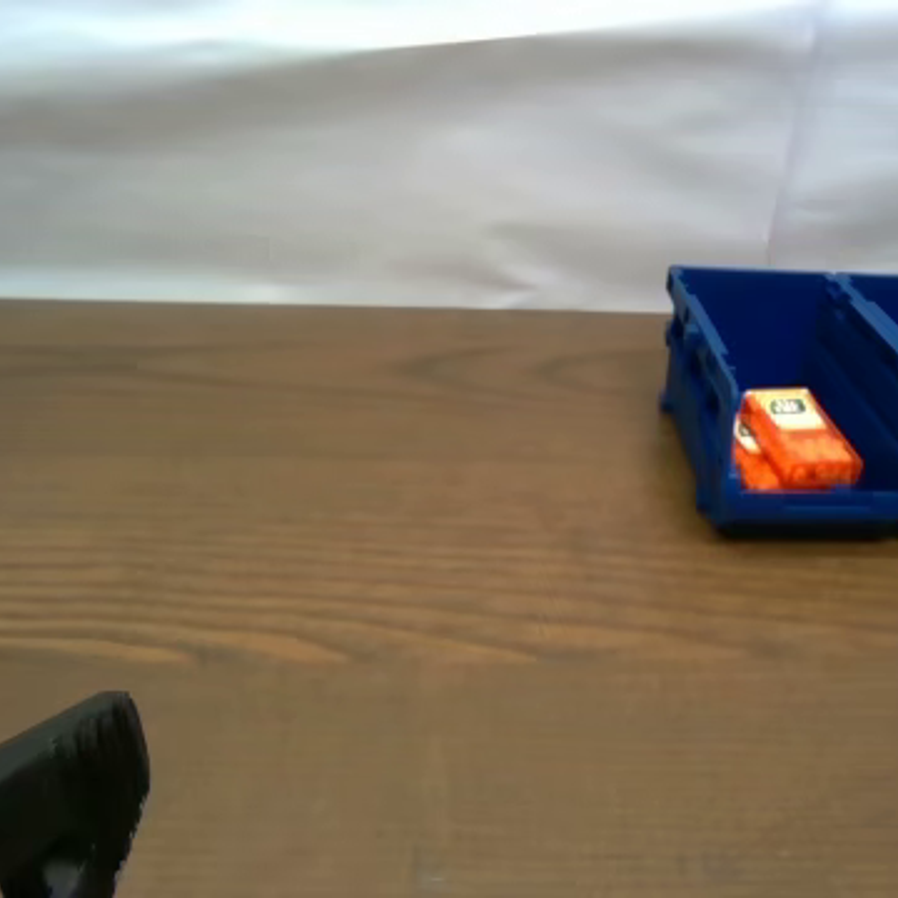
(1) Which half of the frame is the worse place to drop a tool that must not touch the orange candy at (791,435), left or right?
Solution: Right.
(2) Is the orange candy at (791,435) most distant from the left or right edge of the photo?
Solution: Left.
